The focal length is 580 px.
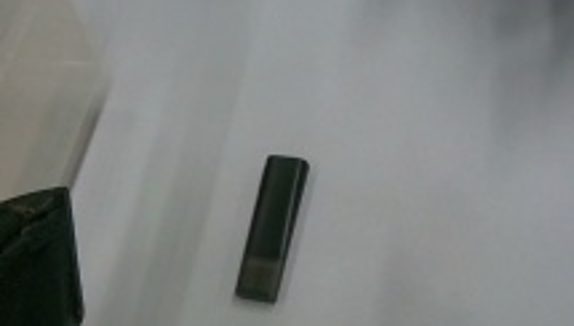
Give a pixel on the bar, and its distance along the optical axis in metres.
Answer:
(273,231), 0.230 metres

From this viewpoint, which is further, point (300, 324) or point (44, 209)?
point (300, 324)

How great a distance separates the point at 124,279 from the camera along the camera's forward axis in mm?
236

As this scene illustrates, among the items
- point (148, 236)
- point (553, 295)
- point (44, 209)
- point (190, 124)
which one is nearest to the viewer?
point (44, 209)

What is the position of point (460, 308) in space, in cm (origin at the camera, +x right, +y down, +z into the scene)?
(6.5, 5.4, 21.1)

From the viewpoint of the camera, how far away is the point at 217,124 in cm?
27.0

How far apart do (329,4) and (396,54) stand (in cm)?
4.8

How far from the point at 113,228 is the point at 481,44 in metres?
0.19

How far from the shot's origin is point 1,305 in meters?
0.07

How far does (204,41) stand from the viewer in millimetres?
298

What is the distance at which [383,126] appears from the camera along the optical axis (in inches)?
10.13

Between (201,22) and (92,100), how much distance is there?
0.223ft

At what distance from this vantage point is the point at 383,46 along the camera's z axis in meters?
0.28

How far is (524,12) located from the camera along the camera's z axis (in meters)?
0.28

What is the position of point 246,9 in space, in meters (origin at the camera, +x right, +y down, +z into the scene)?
(-0.020, -0.079, 0.306)

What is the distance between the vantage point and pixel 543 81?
258mm

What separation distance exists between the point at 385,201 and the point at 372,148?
27 millimetres

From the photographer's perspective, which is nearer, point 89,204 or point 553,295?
point 553,295
